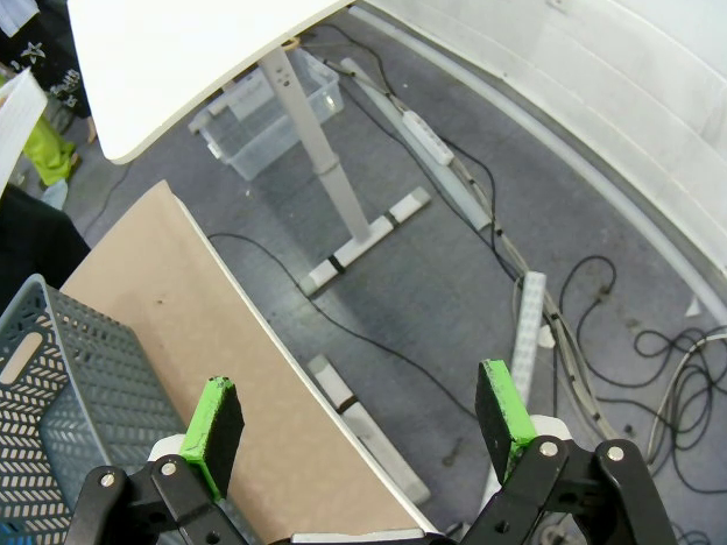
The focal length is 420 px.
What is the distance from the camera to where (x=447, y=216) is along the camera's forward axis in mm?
1346

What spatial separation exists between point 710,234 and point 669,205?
0.532 ft

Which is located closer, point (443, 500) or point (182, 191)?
point (443, 500)

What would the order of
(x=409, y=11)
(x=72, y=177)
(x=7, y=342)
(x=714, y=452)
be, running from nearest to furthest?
(x=7, y=342)
(x=714, y=452)
(x=409, y=11)
(x=72, y=177)

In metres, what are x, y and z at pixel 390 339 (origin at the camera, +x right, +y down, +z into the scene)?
(0.082, 0.200, 1.258)

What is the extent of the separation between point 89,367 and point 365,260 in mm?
1118

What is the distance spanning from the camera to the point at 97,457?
1.142 feet

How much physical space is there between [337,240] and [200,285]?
1.033 m

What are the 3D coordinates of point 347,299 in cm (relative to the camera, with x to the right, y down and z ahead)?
(-4.9, 8.6, 133.1)

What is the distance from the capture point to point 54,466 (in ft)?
1.170

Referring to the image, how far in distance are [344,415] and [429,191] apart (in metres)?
0.764

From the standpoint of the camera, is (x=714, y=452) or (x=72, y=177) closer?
(x=714, y=452)

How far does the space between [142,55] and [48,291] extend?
51.2 cm

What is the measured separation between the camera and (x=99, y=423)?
0.229m

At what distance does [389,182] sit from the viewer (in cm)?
143.7

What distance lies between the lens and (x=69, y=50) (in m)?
1.350

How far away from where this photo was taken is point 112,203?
1757 millimetres

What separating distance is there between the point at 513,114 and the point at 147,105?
1.276 meters

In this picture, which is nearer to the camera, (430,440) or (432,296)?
(430,440)

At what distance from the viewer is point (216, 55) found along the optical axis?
520mm

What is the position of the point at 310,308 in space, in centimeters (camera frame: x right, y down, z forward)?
(-17.0, 11.3, 135.1)

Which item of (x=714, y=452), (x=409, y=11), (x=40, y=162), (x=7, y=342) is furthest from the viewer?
(x=40, y=162)

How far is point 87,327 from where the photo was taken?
30.5cm
